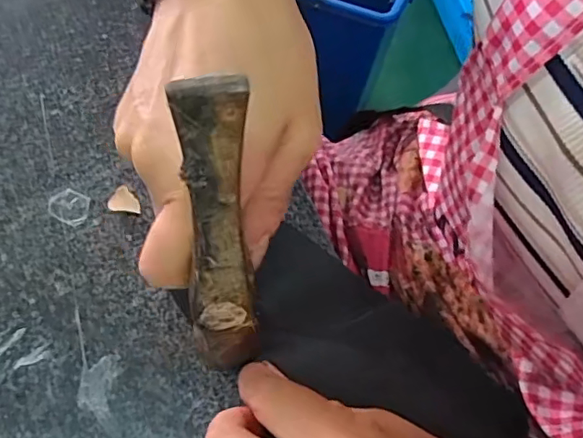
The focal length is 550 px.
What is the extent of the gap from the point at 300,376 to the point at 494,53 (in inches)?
6.16

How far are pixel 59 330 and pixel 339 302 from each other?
0.134 metres

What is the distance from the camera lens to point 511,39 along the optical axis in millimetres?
210

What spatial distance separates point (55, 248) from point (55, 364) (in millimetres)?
59

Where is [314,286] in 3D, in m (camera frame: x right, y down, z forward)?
(0.010, 0.033, 0.271)

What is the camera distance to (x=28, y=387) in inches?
9.42

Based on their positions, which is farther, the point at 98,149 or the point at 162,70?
the point at 98,149

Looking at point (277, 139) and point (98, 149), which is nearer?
point (277, 139)

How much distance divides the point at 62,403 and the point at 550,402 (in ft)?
0.709

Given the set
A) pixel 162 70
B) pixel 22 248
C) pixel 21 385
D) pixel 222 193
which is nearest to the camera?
pixel 222 193

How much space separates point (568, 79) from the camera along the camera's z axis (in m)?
0.207

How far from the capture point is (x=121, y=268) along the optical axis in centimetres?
27.0

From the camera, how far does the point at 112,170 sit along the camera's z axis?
29.6cm

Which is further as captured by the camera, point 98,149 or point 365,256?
point 365,256

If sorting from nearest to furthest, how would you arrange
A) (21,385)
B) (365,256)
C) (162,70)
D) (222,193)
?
(222,193) < (162,70) < (21,385) < (365,256)

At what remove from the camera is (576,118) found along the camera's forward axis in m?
0.206

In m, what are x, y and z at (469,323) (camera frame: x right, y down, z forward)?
(0.096, 0.057, 0.314)

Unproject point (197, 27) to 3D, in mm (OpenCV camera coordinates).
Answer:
(-34, -68, 193)

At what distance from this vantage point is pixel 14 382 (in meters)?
0.239

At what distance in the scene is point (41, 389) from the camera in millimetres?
239

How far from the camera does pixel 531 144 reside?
8.62 inches

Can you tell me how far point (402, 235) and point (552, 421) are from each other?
5.32 inches

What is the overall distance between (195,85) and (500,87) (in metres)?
0.129
